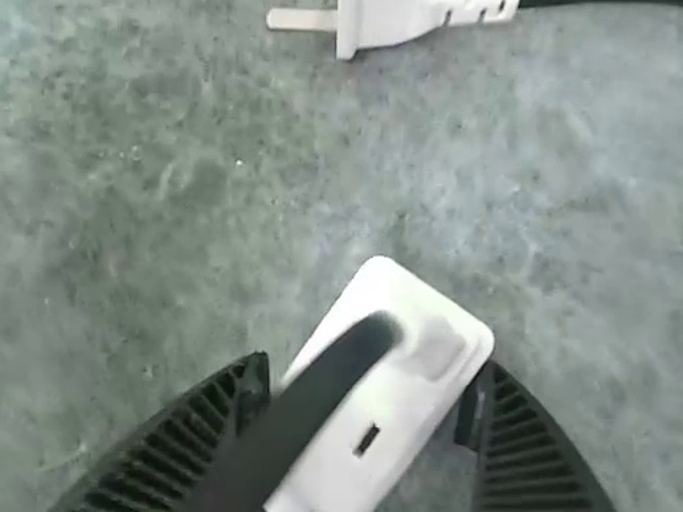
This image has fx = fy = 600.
[INFO] depth order the spot at (5, 478) vs the held socket at (409, 326) - farther: the spot at (5, 478)
[INFO] est. distance the spot at (19, 56) to the held socket at (409, 326): 5 in
[INFO] direct distance the spot at (392, 298)–the spot at (146, 306): 3 in
